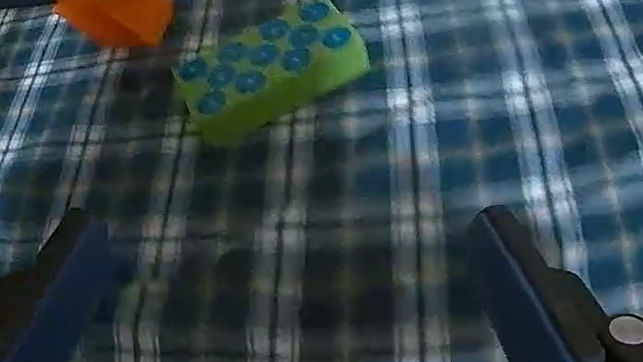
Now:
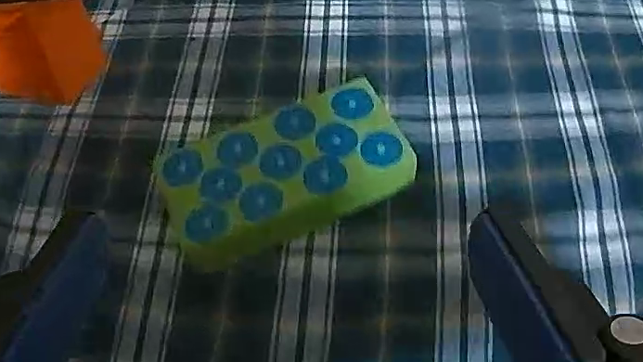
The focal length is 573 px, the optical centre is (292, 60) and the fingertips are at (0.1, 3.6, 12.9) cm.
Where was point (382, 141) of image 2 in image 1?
[337, 33]
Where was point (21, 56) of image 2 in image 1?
[101, 22]
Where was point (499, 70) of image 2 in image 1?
out of view
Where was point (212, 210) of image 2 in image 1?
[216, 92]
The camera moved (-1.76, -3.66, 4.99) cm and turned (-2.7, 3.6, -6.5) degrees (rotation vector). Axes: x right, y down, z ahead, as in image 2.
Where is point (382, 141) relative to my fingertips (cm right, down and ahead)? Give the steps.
In image 1: (337, 33)
Lens distortion: small
Corrected for the turn = (337, 33) rotated by (2.7, -3.6, 6.5) degrees = (305, 9)
Parallax in y = 9 − 141 = -132 px
Pixels from centre = 9 − 60 = -51 px
Depth = (focal length × move down − pixels from centre × move ahead) / parallax = (573 × (-3.66) − (-51) × 4.99) / (-132) = (-2097.18 − (-254.49)) / (-132) = -1842.69 / (-132) = 14.0 cm
Right of the camera = (x − centre x) × depth / focal length = (382 − 292) × 14.0 / 573 = 2.2 cm
Down from the camera = (y − centre y) × depth / focal length = (141 − 60) × 14.0 / 573 = 2.0 cm
From the fingertips = (right, down, depth) − fingertips = (2.2, 2.0, 14.0) − (0.1, 3.6, 12.9) = (2.1, -1.6, 1.1) cm
Between the fingers? maybe
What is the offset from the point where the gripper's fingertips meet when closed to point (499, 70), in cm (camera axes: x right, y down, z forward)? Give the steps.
In image 1: out of view, so can't triangulate
Estimated depth ≈ 16.5 cm
Right of the camera ≈ 6.2 cm
Down from the camera ≈ 0.3 cm
From the fingertips = (right, down, depth) − fingertips = (6.2, 0.3, 16.5) − (0.1, 3.6, 12.9) = (6.1, -3.3, 3.6) cm
Between the fingers? no
